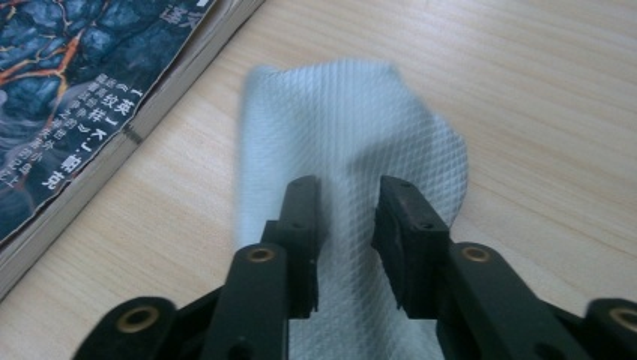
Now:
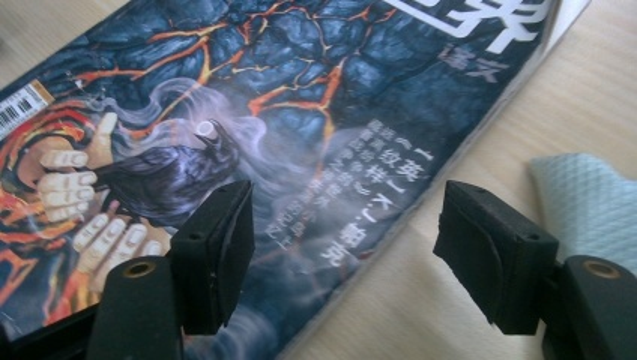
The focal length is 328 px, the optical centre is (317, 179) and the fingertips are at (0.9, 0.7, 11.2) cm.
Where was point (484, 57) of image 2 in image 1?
[193, 11]
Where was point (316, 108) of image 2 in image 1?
[53, 74]
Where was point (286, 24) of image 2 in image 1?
[33, 9]
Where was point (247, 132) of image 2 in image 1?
out of view
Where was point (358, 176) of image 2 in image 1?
[82, 119]
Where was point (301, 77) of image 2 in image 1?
[42, 51]
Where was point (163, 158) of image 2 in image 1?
out of view
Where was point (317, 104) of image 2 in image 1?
[55, 70]
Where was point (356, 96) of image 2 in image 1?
[89, 59]
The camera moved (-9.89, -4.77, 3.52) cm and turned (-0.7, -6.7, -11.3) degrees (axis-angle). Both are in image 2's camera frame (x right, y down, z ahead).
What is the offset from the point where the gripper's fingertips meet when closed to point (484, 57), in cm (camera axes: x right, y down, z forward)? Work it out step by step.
In image 1: (193, 11)
Lens distortion: small
Corrected for the turn = (193, 11) rotated by (0.7, 6.7, 11.3) degrees = (269, -6)
Disparity in x = 269 - 484 = -215 px
Pixels from centre = 269 - 317 = -48 px
Depth = (focal length * move right - pixels from centre * move ahead) / disparity = (328 * (-9.89) - (-48) * 3.52) / (-215) = (-3243.92 - (-168.96)) / (-215) = -3074.96 / (-215) = 14.3 cm
Right of the camera = (x - centre x) * depth / focal length = (484 - 317) * 14.3 / 328 = 7.3 cm
Down from the camera = (y - centre y) * depth / focal length = (57 - 179) * 14.3 / 328 = -5.3 cm
Offset = (right, down, depth) - fingertips = (7.3, -5.3, 14.3) - (0.9, 0.7, 11.2) = (6.4, -6.0, 3.1) cm
Between the fingers? no
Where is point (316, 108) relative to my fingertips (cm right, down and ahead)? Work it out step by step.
In image 1: (53, 74)
Lens distortion: small
Corrected for the turn = (53, 74) rotated by (0.7, 6.7, 11.3) degrees = (133, 35)
Disparity in x = 133 - 316 = -183 px
Pixels from centre = 133 - 317 = -184 px
Depth = (focal length * move right - pixels from centre * move ahead) / disparity = (328 * (-9.89) - (-184) * 3.52) / (-183) = (-3243.92 - (-647.68)) / (-183) = -2596.24 / (-183) = 14.2 cm
Right of the camera = (x - centre x) * depth / focal length = (316 - 317) * 14.2 / 328 = 0.0 cm
Down from the camera = (y - centre y) * depth / focal length = (108 - 179) * 14.2 / 328 = -3.1 cm
Offset = (right, down, depth) - fingertips = (0.0, -3.1, 14.2) - (0.9, 0.7, 11.2) = (-0.9, -3.8, 3.0) cm
Between the fingers? no
